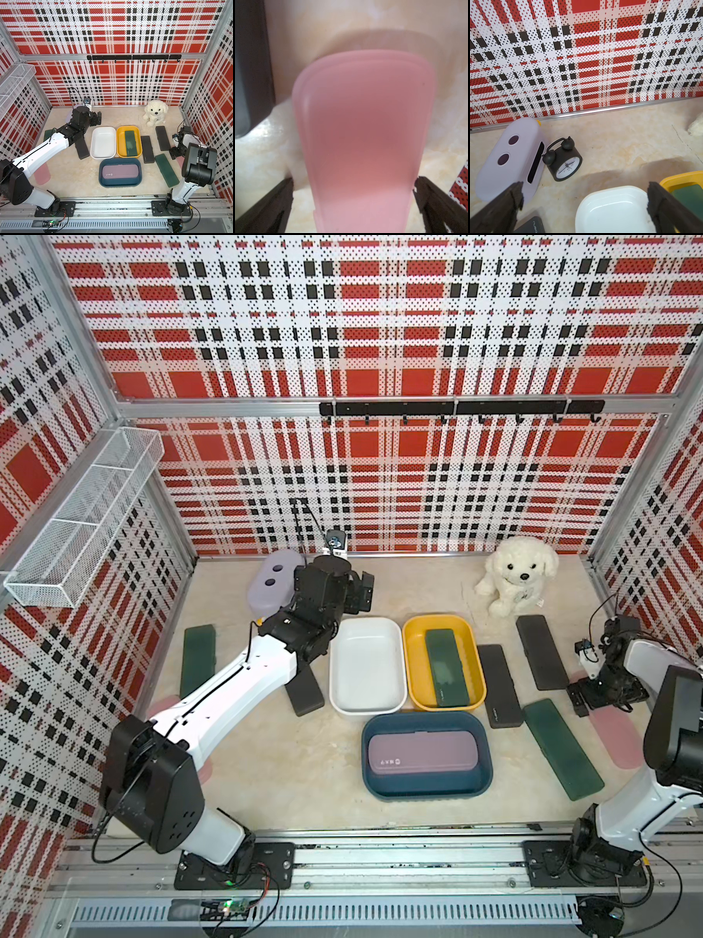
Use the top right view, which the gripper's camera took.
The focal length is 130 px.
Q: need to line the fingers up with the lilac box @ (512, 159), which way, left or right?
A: left
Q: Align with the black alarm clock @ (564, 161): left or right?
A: left
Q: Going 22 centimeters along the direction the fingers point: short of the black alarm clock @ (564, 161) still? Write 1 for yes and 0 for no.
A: 0
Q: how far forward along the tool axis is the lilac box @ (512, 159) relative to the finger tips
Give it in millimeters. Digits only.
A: 159
